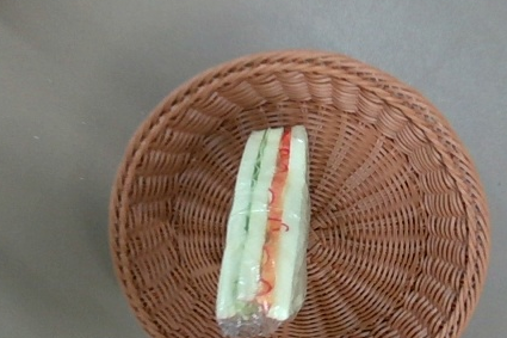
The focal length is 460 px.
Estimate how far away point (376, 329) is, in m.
0.403
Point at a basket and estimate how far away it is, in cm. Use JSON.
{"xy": [407, 264], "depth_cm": 38.9}
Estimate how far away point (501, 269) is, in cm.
39.8
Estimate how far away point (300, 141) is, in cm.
34.3
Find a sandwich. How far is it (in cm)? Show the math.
Pixel: (265, 229)
Endpoints: (256, 335), (278, 128)
Span in the image = √((278 − 256)² + (335 − 128)²) = 208 px
Physical span ≈ 15.4 cm
Depth = focal length × physical span / span in the image = 460 × 15.4 / 208 = 34.1 cm
